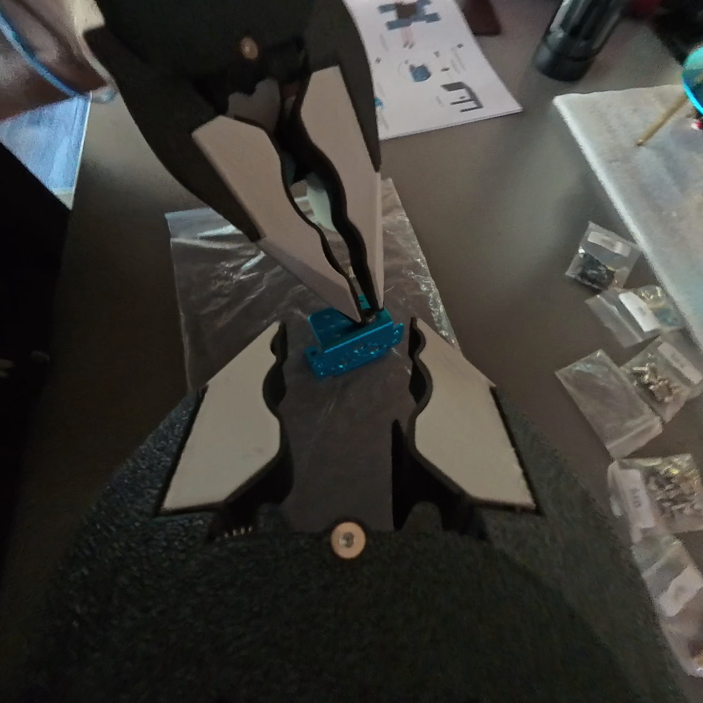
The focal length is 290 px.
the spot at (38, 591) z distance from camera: 15 cm
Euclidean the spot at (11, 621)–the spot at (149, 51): 25 cm
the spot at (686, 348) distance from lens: 20 cm
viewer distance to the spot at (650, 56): 31 cm
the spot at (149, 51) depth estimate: 9 cm
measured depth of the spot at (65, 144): 124 cm
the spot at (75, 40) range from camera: 15 cm
